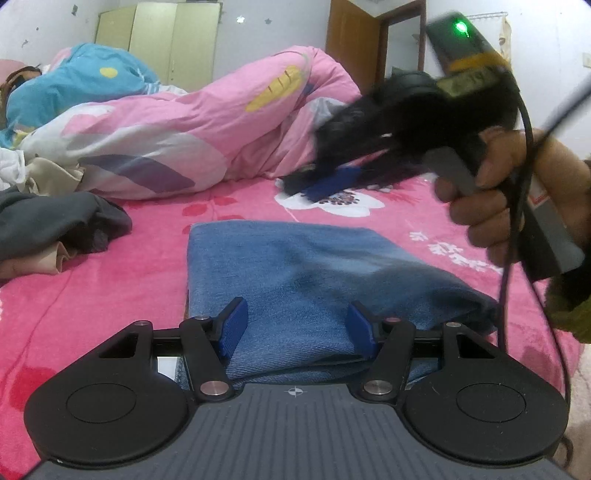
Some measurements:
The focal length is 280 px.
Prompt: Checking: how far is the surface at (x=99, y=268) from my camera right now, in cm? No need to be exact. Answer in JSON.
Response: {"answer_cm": 25}

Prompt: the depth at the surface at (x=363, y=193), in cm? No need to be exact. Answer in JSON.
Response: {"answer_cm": 64}

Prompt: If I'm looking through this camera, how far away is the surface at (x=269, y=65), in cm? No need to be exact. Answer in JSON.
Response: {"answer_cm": 55}

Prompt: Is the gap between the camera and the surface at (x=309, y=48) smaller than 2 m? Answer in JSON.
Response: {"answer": true}

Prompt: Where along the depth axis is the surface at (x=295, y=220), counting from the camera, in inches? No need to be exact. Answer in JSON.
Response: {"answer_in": 18}

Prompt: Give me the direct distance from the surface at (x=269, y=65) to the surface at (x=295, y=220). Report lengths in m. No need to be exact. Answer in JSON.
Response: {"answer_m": 0.40}

